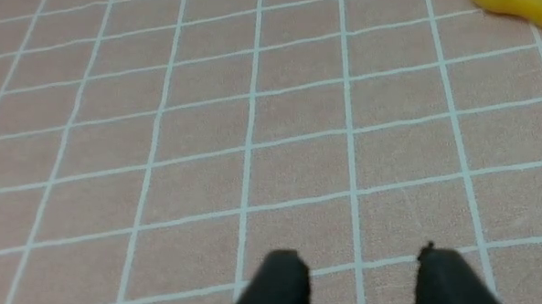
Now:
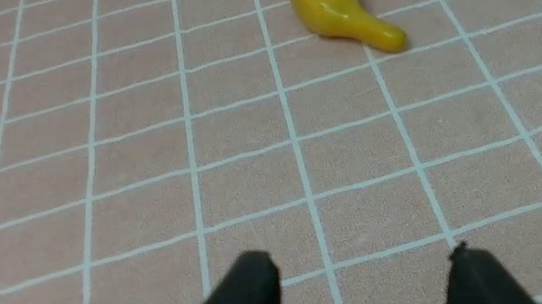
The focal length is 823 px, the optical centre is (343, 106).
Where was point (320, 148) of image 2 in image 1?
[479, 124]
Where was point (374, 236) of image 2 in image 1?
[531, 220]
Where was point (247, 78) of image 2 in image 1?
[408, 47]
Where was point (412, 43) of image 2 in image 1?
out of view
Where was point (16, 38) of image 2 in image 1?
out of view
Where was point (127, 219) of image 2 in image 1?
[283, 171]
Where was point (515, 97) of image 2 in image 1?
out of view
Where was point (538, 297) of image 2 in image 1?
out of view
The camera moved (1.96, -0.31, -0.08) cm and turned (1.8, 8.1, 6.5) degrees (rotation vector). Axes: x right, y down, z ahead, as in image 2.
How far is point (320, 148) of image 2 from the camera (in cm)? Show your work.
In image 1: (479, 124)
Lens distortion: small
Without the rotation = (479, 124) rotated by (-1.8, -8.1, -6.5) degrees = (364, 141)
Parallax in x = 364 - 320 = 44 px
Pixels from centre = 364 - 343 = 21 px
Depth = (focal length · move right - pixels from centre · move ahead) / parallax = (823 · 1.96 - 21 · (-0.08)) / 44 = (1613.08 - (-1.68)) / 44 = 1614.76 / 44 = 36.7 cm
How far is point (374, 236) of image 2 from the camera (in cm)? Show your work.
In image 1: (531, 220)
Lens distortion: small
Without the rotation = (531, 220) rotated by (-1.8, -8.1, -6.5) degrees = (425, 228)
Parallax in x = 425 - 374 = 51 px
Pixels from centre = 425 - 343 = 82 px
Depth = (focal length · move right - pixels from centre · move ahead) / parallax = (823 · 1.96 - 82 · (-0.08)) / 51 = (1613.08 - (-6.56)) / 51 = 1619.64 / 51 = 31.8 cm
